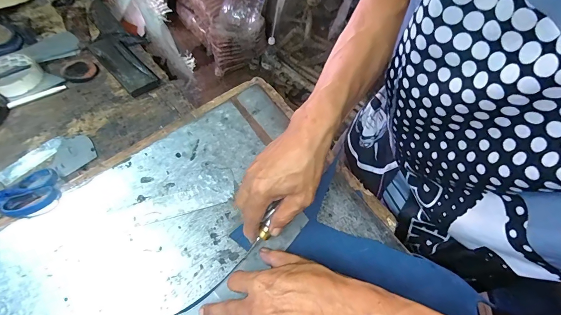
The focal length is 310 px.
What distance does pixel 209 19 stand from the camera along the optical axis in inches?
66.98

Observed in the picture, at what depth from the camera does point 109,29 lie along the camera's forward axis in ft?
2.095

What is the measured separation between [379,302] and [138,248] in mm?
286

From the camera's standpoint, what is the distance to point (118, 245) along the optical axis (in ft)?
1.262

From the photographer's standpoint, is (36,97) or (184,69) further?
(184,69)

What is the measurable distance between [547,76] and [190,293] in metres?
0.376

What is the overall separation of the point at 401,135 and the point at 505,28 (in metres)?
0.168

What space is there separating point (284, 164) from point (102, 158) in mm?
309

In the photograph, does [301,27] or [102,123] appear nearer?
[102,123]

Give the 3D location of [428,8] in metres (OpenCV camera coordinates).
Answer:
(0.111, -0.111, 0.233)

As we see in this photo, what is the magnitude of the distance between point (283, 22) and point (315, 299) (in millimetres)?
1809

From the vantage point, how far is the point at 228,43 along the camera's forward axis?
5.375 feet

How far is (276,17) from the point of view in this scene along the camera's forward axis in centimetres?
173.1

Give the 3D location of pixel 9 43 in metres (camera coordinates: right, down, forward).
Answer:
(-0.512, -0.216, 0.590)

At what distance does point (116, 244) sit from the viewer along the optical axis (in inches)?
15.15

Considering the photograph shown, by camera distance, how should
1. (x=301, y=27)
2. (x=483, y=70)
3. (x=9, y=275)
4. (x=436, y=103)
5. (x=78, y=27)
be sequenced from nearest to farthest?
(x=483, y=70) → (x=436, y=103) → (x=9, y=275) → (x=78, y=27) → (x=301, y=27)

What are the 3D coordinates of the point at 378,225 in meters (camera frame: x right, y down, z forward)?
(0.126, 0.088, 0.403)

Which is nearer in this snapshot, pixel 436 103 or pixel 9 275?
pixel 436 103

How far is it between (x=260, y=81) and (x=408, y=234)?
0.347 m

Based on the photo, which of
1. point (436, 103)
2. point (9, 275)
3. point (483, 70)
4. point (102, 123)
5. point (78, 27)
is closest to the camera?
point (483, 70)

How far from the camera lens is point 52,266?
37.0cm

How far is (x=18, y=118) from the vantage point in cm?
49.9

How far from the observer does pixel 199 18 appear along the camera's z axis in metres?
1.840
